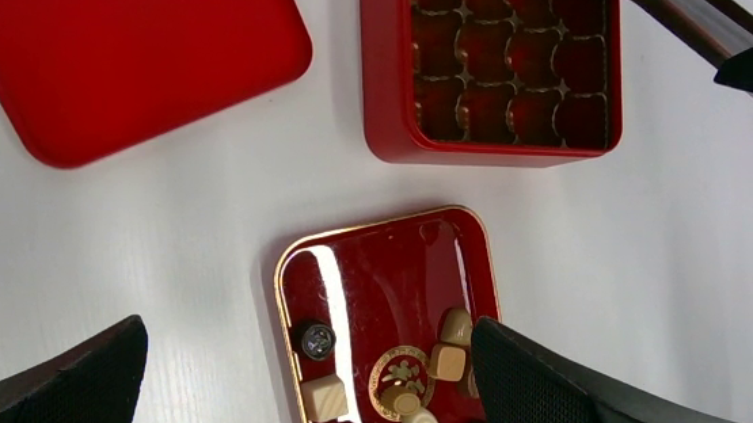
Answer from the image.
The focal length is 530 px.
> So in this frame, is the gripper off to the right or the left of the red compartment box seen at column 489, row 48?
left
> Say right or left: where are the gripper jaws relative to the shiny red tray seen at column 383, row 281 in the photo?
left
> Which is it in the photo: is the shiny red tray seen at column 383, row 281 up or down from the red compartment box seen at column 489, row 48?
down
